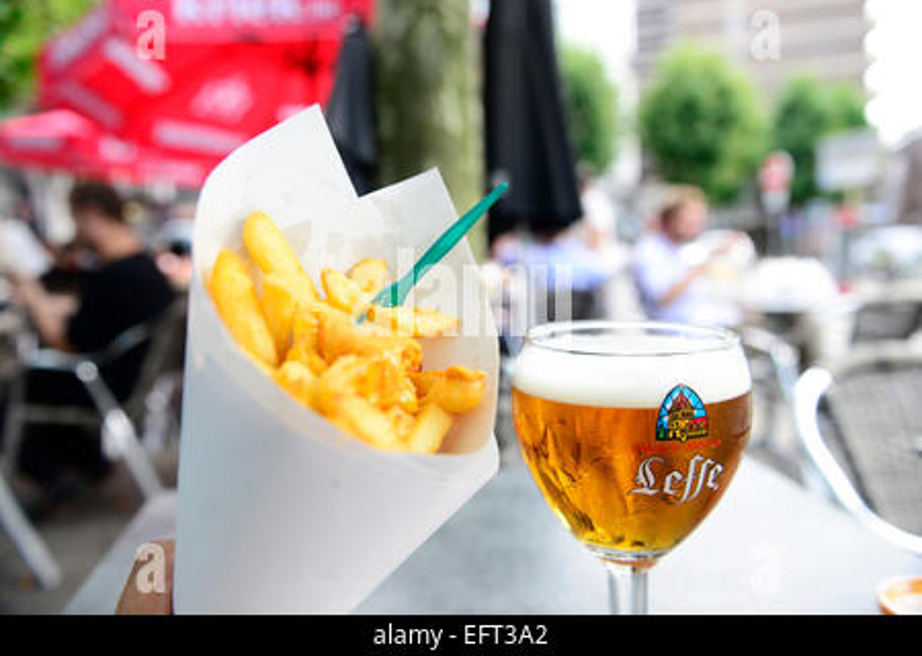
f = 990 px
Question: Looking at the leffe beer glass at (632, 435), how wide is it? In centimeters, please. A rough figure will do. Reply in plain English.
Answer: The real-world width of the leffe beer glass at (632, 435) is close to 9 cm.

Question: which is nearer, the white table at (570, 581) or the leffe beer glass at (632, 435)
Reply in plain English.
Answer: Of the white table at (570, 581) and the leffe beer glass at (632, 435), the one in front from the camera's view is the leffe beer glass.

